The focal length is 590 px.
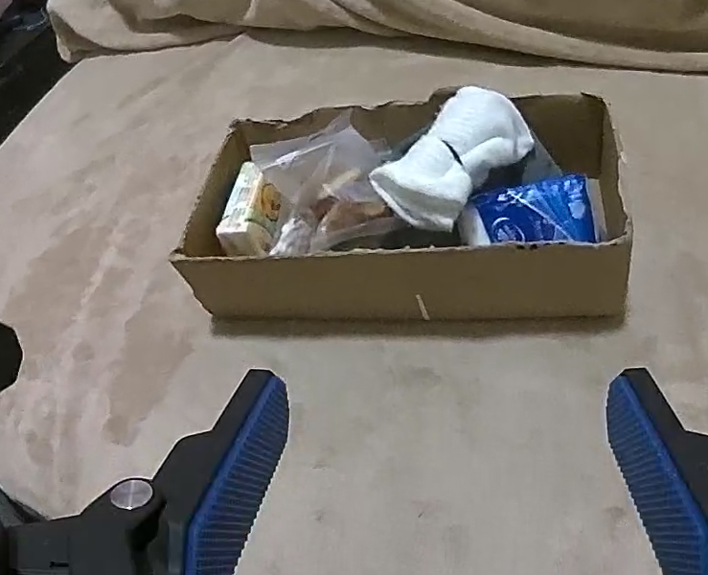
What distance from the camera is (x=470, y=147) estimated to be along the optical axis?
0.985ft

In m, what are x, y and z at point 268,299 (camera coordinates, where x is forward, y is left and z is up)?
(0.347, 0.051, -0.007)

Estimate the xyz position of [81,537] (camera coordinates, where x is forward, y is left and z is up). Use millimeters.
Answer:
(75, 41, -37)

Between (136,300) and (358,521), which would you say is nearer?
(358,521)

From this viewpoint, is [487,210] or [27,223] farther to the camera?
[27,223]

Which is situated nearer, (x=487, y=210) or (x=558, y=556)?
(x=558, y=556)

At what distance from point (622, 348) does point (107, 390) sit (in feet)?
1.07

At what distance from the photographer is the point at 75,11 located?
70.0 centimetres

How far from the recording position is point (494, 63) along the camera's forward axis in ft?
1.58

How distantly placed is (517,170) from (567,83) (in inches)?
7.01

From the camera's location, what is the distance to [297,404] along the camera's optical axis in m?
0.34

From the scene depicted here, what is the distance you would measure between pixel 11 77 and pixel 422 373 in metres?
1.45

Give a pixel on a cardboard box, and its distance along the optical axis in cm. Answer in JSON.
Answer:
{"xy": [419, 289], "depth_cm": 31.3}

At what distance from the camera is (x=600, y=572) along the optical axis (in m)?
0.24

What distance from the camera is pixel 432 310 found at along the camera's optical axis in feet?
1.08

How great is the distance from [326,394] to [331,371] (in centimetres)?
1.4

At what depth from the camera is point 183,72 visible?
0.61 metres

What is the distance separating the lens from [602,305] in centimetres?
29.6
